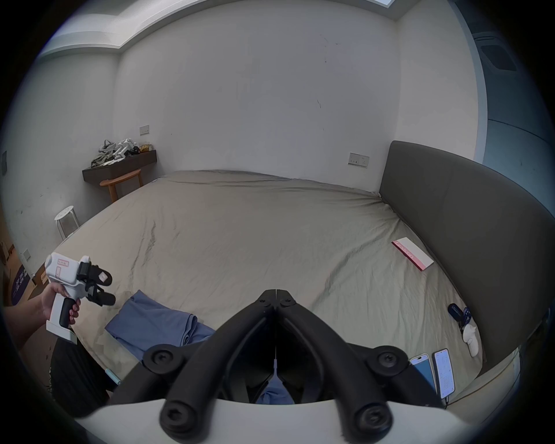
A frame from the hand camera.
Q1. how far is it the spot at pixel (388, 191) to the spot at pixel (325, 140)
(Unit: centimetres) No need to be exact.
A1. That's roughly 64 centimetres.

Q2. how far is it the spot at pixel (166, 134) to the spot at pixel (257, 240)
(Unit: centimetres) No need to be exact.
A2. That's roughly 155 centimetres.

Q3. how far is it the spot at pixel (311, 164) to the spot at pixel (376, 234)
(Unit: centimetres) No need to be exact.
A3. That's roughly 81 centimetres.

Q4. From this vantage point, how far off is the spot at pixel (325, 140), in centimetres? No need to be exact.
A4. Depth: 116 centimetres.

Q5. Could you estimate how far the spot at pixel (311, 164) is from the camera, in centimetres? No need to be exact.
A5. It's roughly 127 centimetres from the lens.

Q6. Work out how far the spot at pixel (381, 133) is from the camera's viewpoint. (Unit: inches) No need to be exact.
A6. The camera is 41 inches from the spot at pixel (381, 133).

